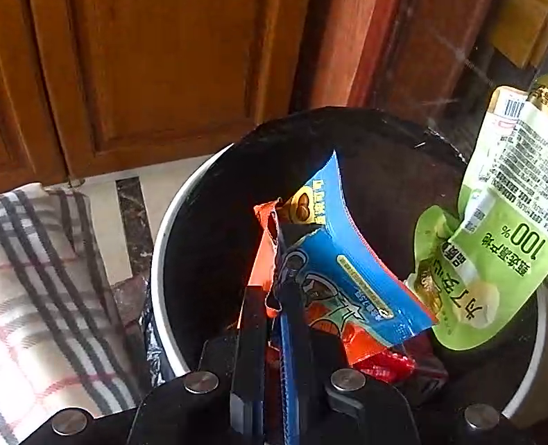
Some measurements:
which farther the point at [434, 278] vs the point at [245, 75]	the point at [245, 75]
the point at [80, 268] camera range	26.7 cm
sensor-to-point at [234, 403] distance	7.8 cm
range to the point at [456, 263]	23.6 cm
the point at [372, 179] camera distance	30.1 cm
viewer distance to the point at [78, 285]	25.4 cm
